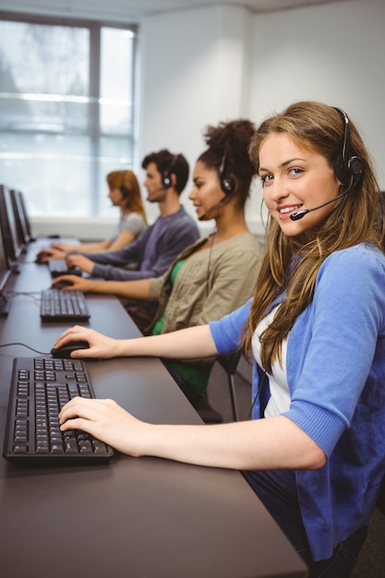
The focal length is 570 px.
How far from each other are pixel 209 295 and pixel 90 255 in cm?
137

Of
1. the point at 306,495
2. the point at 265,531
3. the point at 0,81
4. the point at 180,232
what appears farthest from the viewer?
the point at 0,81

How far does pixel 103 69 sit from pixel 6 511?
477cm

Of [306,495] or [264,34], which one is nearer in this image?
[306,495]

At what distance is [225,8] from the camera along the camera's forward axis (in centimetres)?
420

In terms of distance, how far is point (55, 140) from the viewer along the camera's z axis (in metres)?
4.91

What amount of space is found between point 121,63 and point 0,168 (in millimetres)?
1370

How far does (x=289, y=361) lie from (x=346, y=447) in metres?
0.16

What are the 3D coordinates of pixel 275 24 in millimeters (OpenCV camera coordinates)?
(607, -1934, 4203)

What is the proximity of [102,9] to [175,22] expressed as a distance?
2.07ft

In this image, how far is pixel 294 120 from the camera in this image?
3.27 ft

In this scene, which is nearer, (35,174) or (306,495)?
(306,495)

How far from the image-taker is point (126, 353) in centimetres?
129

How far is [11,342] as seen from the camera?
1408mm

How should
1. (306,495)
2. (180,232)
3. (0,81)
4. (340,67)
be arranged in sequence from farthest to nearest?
(0,81) > (340,67) > (180,232) > (306,495)

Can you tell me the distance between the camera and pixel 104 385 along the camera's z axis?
111 centimetres

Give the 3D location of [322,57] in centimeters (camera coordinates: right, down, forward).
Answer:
(88, -156, 387)

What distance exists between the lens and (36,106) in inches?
189

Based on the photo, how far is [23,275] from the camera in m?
2.52

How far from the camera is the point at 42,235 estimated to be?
4797mm

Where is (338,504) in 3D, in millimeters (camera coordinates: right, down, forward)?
(239, 354, 943)

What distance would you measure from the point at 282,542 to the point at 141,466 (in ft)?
0.76

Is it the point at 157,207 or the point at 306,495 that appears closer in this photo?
the point at 306,495
